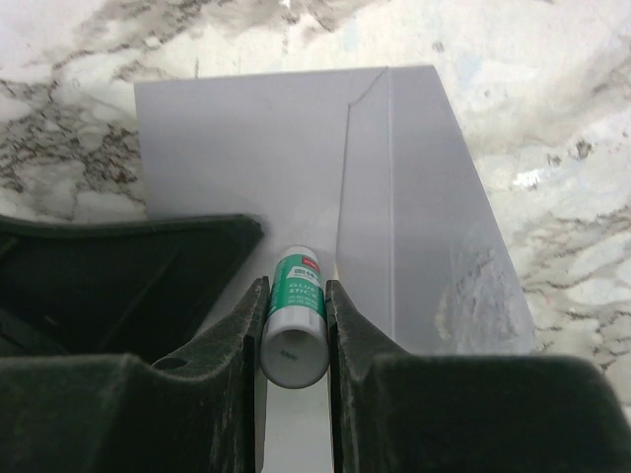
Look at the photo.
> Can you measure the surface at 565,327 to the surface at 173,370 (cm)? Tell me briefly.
Just about 17.6 centimeters.
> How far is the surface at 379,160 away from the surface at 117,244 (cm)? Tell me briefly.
Close to 10.8 centimeters.
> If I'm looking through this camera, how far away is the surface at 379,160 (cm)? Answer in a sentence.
It's about 16.8 centimeters away.
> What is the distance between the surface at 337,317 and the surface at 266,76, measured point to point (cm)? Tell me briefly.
roughly 11.3 centimeters
